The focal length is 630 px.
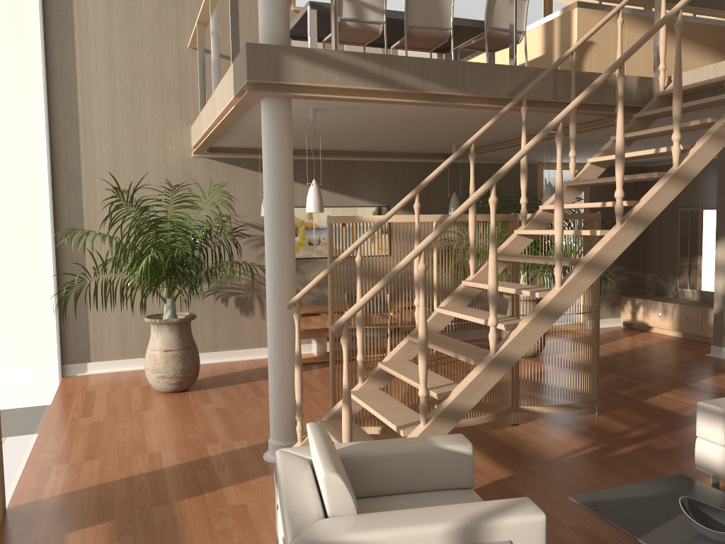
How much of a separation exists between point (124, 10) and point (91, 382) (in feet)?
13.0

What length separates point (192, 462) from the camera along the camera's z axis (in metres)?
4.22

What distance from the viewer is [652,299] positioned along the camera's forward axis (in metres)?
8.81

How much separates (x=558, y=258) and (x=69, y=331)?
5.43 m

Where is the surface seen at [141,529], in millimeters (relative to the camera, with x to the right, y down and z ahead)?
(-1160, 1354, 3303)

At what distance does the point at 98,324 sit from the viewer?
6.87m

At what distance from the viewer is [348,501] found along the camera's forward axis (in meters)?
2.20

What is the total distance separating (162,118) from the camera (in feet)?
22.8

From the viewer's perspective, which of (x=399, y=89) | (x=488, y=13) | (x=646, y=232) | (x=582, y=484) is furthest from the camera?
(x=646, y=232)

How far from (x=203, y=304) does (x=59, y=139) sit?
2313mm

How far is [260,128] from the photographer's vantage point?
580 centimetres

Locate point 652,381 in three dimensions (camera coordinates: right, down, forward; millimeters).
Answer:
(2843, 1073, 6158)

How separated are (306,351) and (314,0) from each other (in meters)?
4.36

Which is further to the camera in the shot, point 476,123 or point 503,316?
point 476,123

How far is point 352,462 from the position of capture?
2.75 metres

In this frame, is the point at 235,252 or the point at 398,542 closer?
the point at 398,542

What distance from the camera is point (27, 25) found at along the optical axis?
5368 mm

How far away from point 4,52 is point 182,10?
310cm

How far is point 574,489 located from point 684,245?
20.7 feet

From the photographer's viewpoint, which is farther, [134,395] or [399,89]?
[134,395]

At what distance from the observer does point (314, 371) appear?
6801 millimetres

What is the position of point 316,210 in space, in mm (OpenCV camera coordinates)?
(-354, -475, 4866)

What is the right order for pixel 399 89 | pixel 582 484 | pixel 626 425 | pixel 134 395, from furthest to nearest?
pixel 134 395 → pixel 626 425 → pixel 399 89 → pixel 582 484
